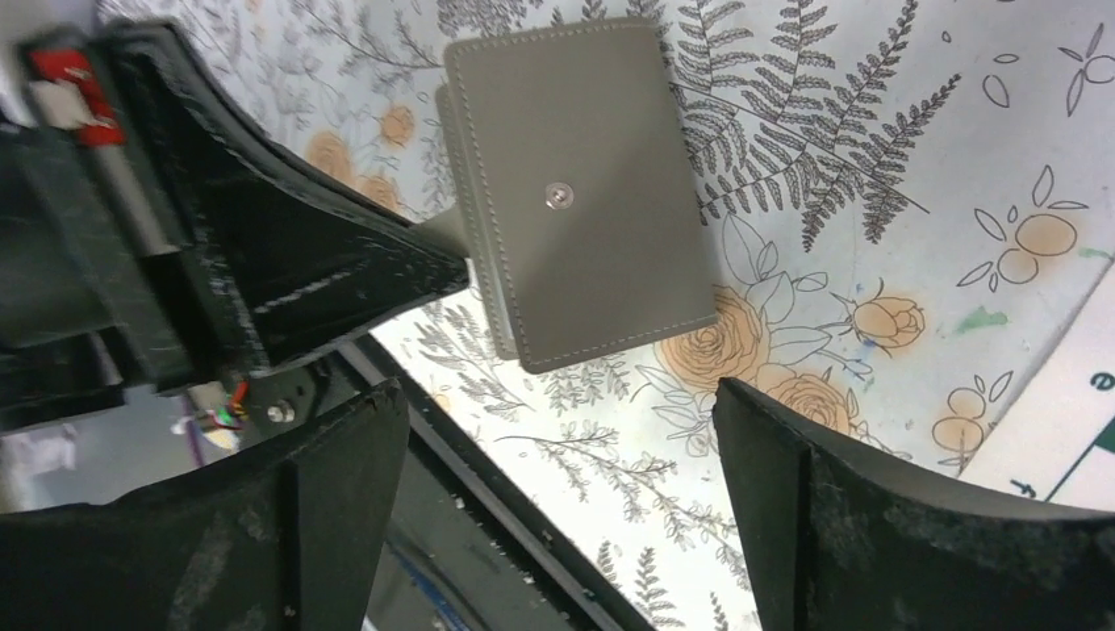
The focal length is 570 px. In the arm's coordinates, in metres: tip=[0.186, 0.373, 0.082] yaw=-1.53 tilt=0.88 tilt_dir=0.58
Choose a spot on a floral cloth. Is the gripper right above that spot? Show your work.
Floral cloth: at (900, 124)
Where the gripper would land: (667, 343)
Offset right in the picture: about 0.071 m
Offset up in the picture: about 0.073 m
Picture right, in the arm's axes = (cos(yaw), sin(yaw)) = (cos(-1.53), sin(-1.53)) = (0.041, -0.999)
Picture up, in the arm's axes = (-sin(yaw), cos(yaw)) = (0.999, 0.041)
Move = offset right * picture right + offset up * picture up = 0.071 * (0.041, -0.999) + 0.073 * (0.999, 0.041) = (0.076, -0.068) m
Goal = tip + move = (0.186, 0.373) + (0.076, -0.068) = (0.262, 0.305) m
Distance to move = sqrt(0.076^2 + (-0.068)^2) = 0.102 m
Lined up (within 0.02 m)? 0.102 >= 0.02, so no
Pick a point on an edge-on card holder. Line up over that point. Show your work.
Edge-on card holder: at (555, 99)
Where the gripper would land: (667, 343)
Offset right in the picture: about -0.021 m
Offset up in the picture: about 0.083 m
Picture right, in the arm's axes = (cos(yaw), sin(yaw)) = (cos(-1.53), sin(-1.53)) = (0.041, -0.999)
Picture up, in the arm's axes = (-sin(yaw), cos(yaw)) = (0.999, 0.041)
Move = offset right * picture right + offset up * picture up = -0.021 * (0.041, -0.999) + 0.083 * (0.999, 0.041) = (0.082, 0.024) m
Goal = tip + move = (0.186, 0.373) + (0.082, 0.024) = (0.268, 0.397) m
Distance to move = sqrt(0.082^2 + 0.024^2) = 0.085 m
Lined up already (within 0.02 m)? 0.085 >= 0.02, so no
